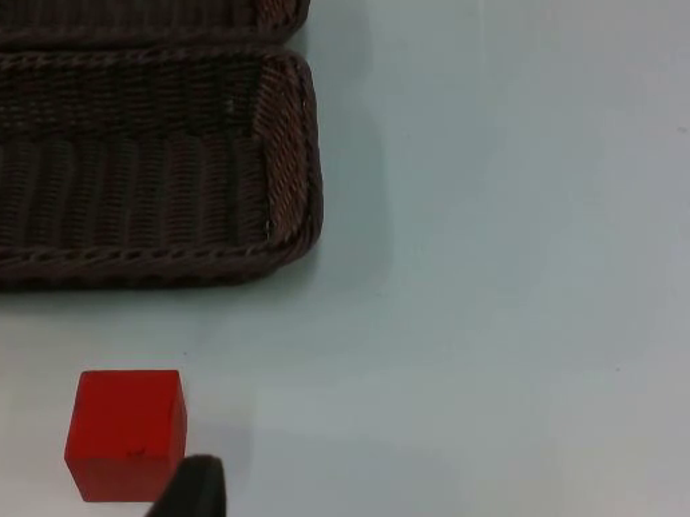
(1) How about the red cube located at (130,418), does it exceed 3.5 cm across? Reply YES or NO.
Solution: YES
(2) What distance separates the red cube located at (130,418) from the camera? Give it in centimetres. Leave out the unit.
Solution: 38.7
